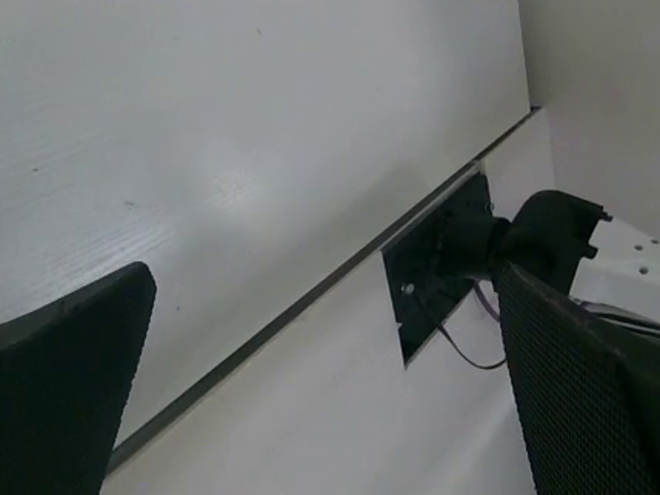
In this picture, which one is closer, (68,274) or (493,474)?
(68,274)

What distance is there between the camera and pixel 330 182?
0.473 metres

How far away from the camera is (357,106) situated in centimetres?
48.9

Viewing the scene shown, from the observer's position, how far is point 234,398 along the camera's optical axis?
417mm

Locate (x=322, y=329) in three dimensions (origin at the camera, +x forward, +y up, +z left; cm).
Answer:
(47.9, -6.4, 0.6)

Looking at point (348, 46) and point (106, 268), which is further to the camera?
point (348, 46)

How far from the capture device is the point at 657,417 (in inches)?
2.83

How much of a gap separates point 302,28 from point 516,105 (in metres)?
0.377

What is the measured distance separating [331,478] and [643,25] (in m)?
0.580

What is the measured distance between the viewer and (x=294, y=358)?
458 millimetres

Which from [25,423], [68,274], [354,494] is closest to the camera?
[25,423]

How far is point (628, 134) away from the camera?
72.6 cm

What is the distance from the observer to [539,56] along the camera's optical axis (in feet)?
2.420

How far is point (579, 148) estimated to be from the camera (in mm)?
774

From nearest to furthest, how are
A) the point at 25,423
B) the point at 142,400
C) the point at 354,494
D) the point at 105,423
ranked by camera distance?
the point at 25,423 < the point at 105,423 < the point at 142,400 < the point at 354,494

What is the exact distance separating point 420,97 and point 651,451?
512 millimetres

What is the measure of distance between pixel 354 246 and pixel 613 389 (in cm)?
42.5

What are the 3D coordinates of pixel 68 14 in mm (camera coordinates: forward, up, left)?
(303, 119, 134)

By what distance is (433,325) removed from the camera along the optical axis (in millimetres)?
610

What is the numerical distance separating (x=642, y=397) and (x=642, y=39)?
2.335 ft

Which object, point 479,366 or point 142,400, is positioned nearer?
point 142,400

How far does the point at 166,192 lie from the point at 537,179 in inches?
21.81

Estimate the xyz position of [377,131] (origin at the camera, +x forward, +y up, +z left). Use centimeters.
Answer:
(51.2, 10.0, -4.1)
